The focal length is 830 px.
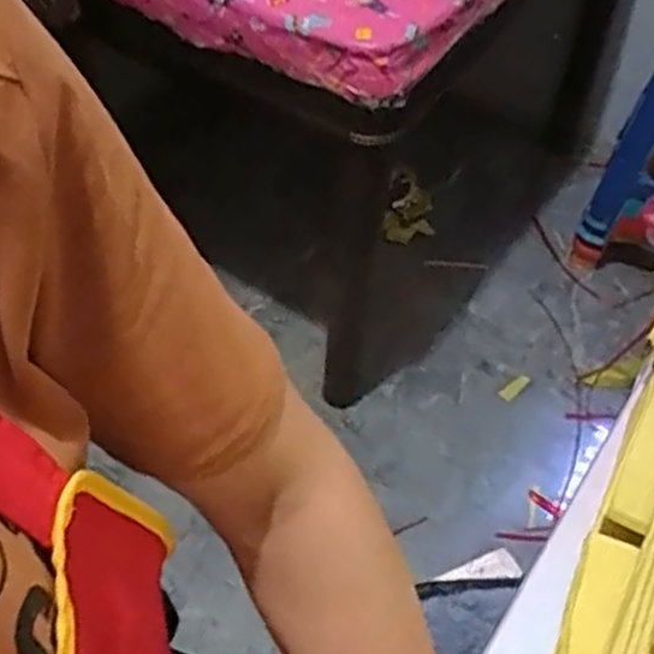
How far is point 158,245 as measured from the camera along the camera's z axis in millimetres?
277

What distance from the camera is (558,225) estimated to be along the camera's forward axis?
193.2 centimetres

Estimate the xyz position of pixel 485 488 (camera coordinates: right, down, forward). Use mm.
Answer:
(295, 302, 1567)

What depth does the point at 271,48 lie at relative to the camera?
1081 millimetres

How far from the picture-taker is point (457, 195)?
225.3 centimetres

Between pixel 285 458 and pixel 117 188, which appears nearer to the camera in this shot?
pixel 117 188

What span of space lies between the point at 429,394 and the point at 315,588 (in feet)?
4.452

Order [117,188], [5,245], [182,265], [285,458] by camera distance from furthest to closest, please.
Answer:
[285,458] > [182,265] > [117,188] > [5,245]

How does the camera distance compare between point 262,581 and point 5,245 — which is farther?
point 262,581

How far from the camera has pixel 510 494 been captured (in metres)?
1.560

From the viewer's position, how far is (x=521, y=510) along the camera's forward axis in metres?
1.524

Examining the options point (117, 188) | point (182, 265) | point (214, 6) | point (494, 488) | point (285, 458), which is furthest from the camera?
point (494, 488)

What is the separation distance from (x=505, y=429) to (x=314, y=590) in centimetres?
134.3

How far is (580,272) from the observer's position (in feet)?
6.353

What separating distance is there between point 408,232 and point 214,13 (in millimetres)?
875

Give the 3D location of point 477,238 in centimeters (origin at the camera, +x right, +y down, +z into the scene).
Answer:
(41.6, -24.4, 230.2)

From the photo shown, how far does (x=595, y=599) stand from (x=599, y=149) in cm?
184.8

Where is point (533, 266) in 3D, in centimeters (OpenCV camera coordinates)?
(48.8, -14.4, 197.8)

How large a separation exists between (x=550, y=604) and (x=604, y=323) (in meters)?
1.384

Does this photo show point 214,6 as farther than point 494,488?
No

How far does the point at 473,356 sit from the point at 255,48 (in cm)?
89.0

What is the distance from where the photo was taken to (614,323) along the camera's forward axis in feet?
5.964

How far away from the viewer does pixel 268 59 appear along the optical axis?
1.103 metres
